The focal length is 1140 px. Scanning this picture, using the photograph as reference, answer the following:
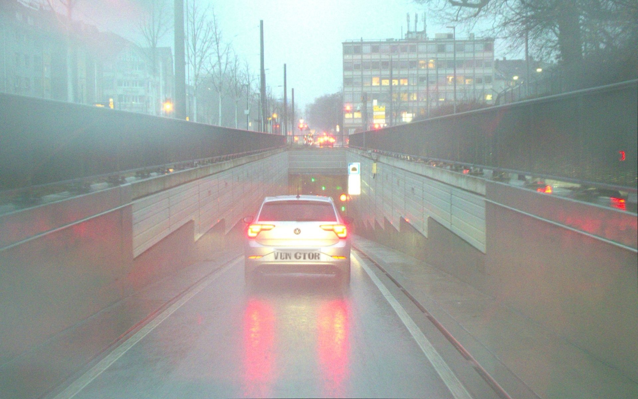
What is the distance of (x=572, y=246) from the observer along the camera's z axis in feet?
34.8

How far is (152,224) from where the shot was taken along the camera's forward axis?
1657 centimetres

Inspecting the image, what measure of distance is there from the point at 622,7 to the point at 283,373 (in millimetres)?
33880

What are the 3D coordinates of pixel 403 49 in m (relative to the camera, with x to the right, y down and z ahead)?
(4.49, -7.49, 58.79)

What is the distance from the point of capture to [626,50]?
121 feet

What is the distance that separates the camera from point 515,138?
15.3m

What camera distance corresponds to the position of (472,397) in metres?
8.17

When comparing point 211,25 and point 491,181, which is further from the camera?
point 211,25

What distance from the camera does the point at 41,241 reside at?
1015cm

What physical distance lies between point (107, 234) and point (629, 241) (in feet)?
22.0

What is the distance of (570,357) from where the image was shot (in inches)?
394

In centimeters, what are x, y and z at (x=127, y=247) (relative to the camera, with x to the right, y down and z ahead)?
(-242, 66, 1455)

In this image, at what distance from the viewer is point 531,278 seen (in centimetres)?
1287

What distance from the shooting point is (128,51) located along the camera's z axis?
54053 mm

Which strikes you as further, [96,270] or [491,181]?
[491,181]

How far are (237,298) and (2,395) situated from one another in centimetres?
918

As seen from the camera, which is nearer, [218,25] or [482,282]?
[482,282]

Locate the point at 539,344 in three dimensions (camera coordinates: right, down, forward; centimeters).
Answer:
(211, 140, 1080)

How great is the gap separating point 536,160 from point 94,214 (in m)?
5.42

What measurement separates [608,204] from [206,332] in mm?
7940

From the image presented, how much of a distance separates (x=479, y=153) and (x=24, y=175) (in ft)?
32.8

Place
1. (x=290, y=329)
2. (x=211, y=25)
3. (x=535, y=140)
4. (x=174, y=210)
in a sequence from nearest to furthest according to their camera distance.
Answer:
(x=535, y=140) → (x=290, y=329) → (x=174, y=210) → (x=211, y=25)

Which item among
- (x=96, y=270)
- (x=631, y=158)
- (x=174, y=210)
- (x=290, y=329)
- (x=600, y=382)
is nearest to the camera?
(x=600, y=382)
